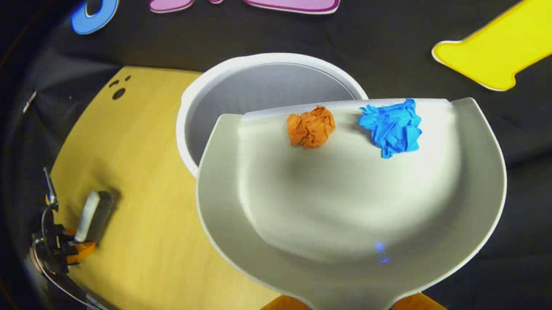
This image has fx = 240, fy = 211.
From this vantage point, how far off is the spot at (359, 9)? Answer in cm. Number only. 22.1
The spot at (274, 122) is how far from the camera? Answer in cm. Number only. 19.9
What's the z-distance of the spot at (454, 53) from the camera? Answer in cm. Number only. 20.8
Compute the norm of the vector from the spot at (188, 287) to the spot at (181, 187). Answer in cm. Number only. 22.1
is the spot at (302, 248) further away than 8 cm from cam
(yes/no) yes
How far is the spot at (181, 187) from where the picture was taken? Answer in cm. Number only. 45.2
Need depth of the spot at (188, 287) from the camera. Answer in cm. Number only. 36.1
Any idea how far the spot at (454, 53) is from the spot at (274, 122)? Answer in cm. Number only. 24.9
